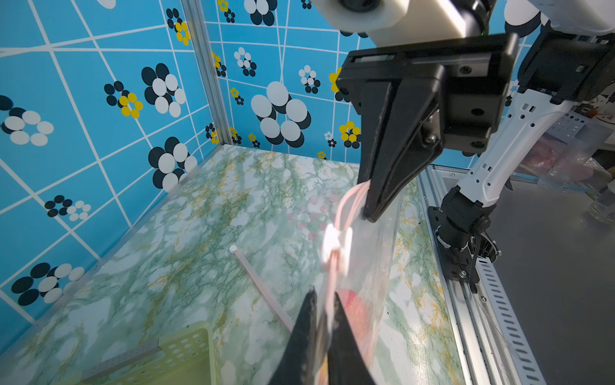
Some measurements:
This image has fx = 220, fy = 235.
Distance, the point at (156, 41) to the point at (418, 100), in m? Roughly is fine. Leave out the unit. 0.69
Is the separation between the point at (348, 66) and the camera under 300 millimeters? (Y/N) Y
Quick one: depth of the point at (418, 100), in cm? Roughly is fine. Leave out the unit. 12
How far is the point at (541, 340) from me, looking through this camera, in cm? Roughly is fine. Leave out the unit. 39
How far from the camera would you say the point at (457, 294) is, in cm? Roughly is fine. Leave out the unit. 44
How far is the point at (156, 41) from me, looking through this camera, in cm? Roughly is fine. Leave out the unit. 55
